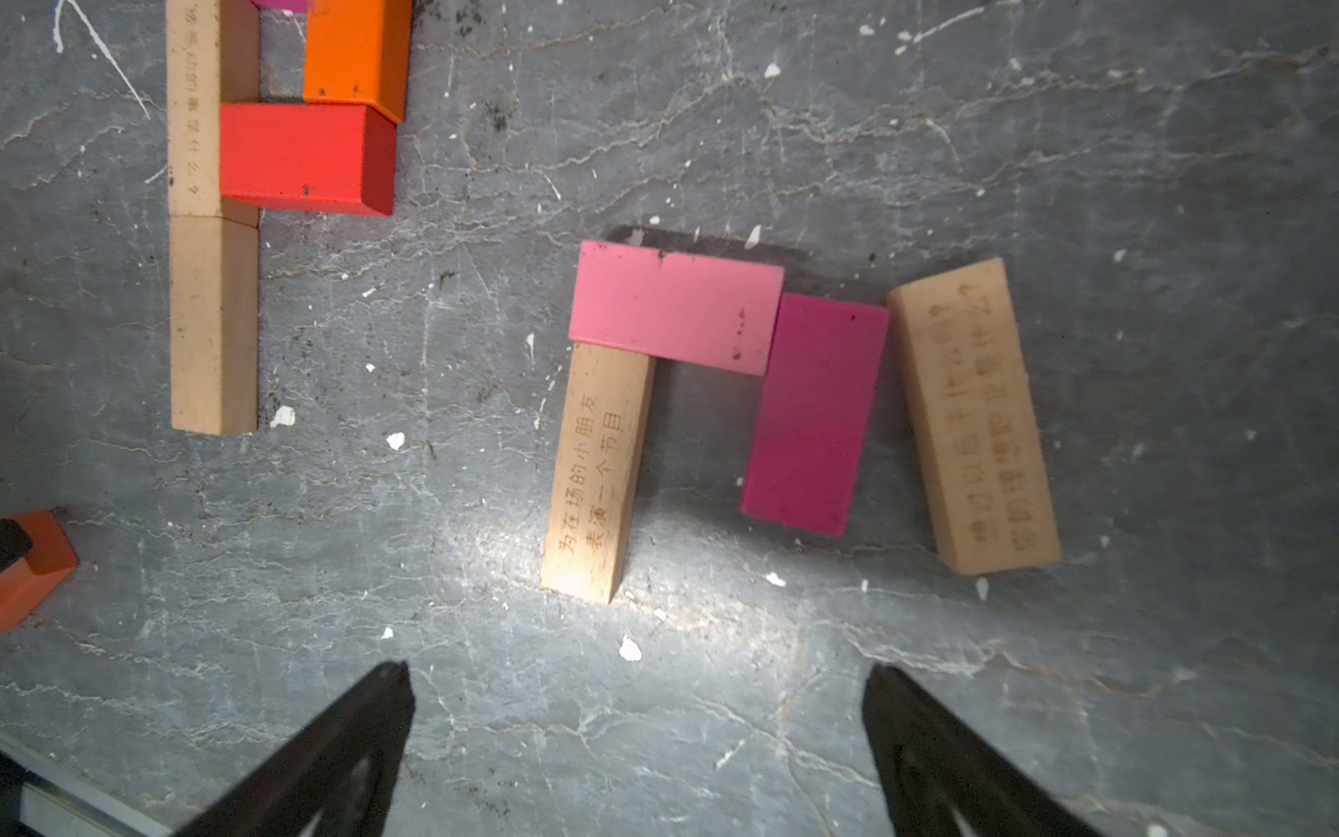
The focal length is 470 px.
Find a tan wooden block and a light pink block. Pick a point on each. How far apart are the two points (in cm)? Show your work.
Tan wooden block: pixel (964, 376), depth ~ 12.3 cm
Light pink block: pixel (676, 306), depth ~ 13.6 cm
Offset across the image ~ 7.8 cm
Depth offset = 13.6 - 12.3 = 1.3 cm
Straight-line distance = sqrt(offset across the image**2 + depth offset**2) = sqrt(7.8**2 + 1.3**2) = 7.9 cm
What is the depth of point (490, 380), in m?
0.167
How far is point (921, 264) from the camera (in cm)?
13.6
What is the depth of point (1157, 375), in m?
0.126
